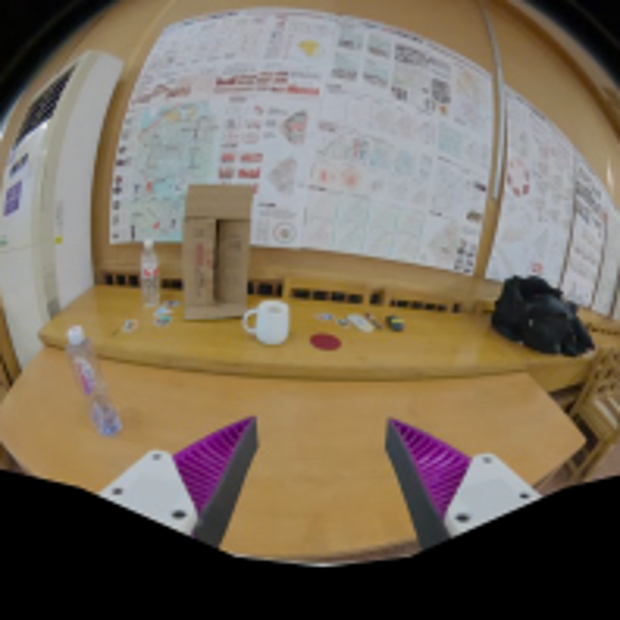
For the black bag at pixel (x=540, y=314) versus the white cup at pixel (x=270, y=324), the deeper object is the black bag.
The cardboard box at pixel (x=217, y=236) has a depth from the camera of 842 millimetres.
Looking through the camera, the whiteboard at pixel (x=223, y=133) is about 829 millimetres away.
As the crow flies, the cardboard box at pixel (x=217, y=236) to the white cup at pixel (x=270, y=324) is 371 millimetres.
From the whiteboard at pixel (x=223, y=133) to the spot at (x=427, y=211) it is 870 millimetres.
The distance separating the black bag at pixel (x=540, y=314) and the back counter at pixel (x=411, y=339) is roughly 629 millimetres.
